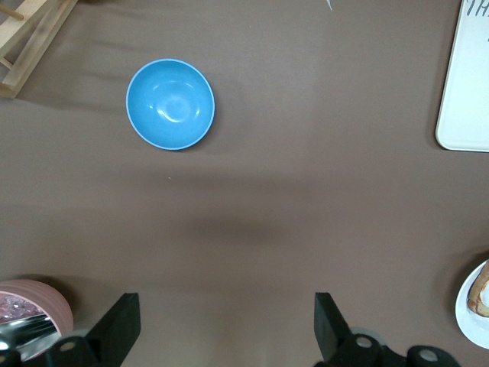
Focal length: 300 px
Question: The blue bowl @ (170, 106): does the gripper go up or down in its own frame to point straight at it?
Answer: Up.

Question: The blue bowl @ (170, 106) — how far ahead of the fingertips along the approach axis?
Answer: ~13.6 in.

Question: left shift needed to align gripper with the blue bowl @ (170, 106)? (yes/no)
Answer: Yes.

